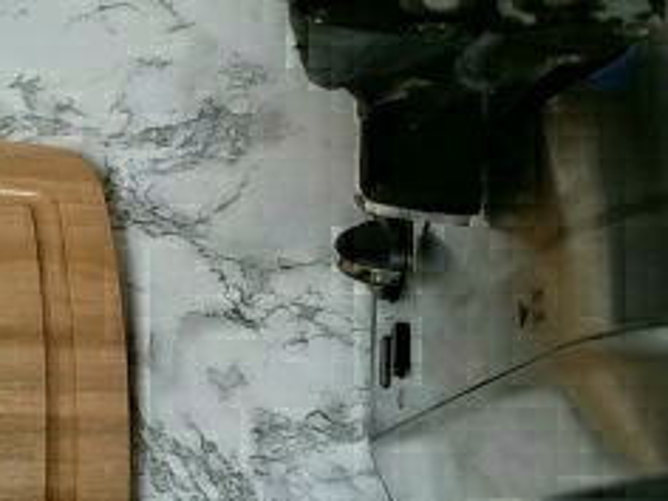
[request] Given point (174,142) and the small chrome knob seen at (369,253), return the one closer to the camera.
[reply] The small chrome knob seen at (369,253).
[request] Okay, how far behind point (643,270) does point (69,43) sit?
[reply] 17.9 cm.
[request] How far back from the lens is point (621,394)?
[reply] 15.6 cm.
[request] Please report the distance between the lens and point (499,343).
[reply] 18.3 cm.
